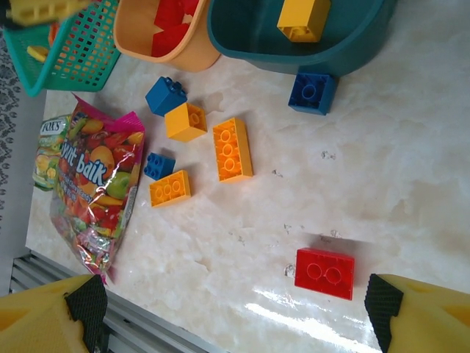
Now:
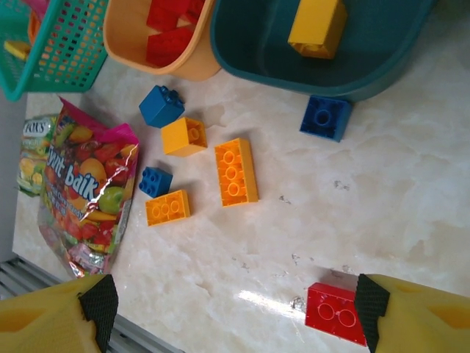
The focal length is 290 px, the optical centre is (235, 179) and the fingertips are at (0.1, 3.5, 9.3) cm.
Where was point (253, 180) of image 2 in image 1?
[248, 157]
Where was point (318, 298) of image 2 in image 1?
[307, 258]
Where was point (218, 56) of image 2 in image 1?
[213, 40]
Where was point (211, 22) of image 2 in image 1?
[208, 8]
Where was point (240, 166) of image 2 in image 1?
[235, 143]
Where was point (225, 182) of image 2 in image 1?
[222, 159]
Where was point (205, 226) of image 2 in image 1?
[205, 205]
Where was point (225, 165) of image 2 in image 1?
[221, 144]
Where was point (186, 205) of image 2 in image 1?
[187, 184]
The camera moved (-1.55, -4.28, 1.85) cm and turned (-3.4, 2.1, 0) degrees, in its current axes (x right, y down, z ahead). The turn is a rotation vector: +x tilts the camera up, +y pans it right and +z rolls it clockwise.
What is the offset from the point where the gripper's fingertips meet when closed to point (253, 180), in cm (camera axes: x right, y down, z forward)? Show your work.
Match in image 1: (248, 157)
Lens distortion: small
With the camera's turn undone = (248, 157) rotated by (3.4, -2.1, 0) degrees = (237, 140)
Shift in y = 140 − 180 = -40 px
Pixels from centre = 140 − 179 = -39 px
Depth = (focal length × move down − pixels from centre × move ahead) / shift = (290 × (-4.28) − (-39) × 1.85) / (-40) = (-1241.2 − (-72.15)) / (-40) = -1169.05 / (-40) = 29.2 cm
Right of the camera = (x − centre x) × depth / focal length = (253 − 235) × 29.2 / 290 = 1.8 cm
Down from the camera = (y − centre y) × depth / focal length = (180 − 179) × 29.2 / 290 = 0.1 cm
Offset = (right, down, depth) − fingertips = (1.8, 0.1, 29.2) − (0.1, 3.5, 9.3) = (1.7, -3.4, 19.9) cm
Is that point where the fingertips would close? no
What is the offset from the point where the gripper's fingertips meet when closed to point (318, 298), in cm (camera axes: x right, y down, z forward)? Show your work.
Match in image 1: (307, 258)
Lens distortion: small
With the camera's turn undone = (307, 258) rotated by (3.4, -2.1, 0) degrees = (295, 239)
Shift in y = 239 − 298 = -59 px
Pixels from centre = 239 − 179 = 60 px
Depth = (focal length × move down − pixels from centre × move ahead) / shift = (290 × (-4.28) − 60 × 1.85) / (-59) = (-1241.2 − 111) / (-59) = -1352.2 / (-59) = 22.9 cm
Right of the camera = (x − centre x) × depth / focal length = (318 − 235) × 22.9 / 290 = 6.6 cm
Down from the camera = (y − centre y) × depth / focal length = (298 − 179) × 22.9 / 290 = 9.4 cm
Offset = (right, down, depth) − fingertips = (6.6, 9.4, 22.9) − (0.1, 3.5, 9.3) = (6.5, 5.9, 13.6) cm
Is that point where the fingertips would close? no
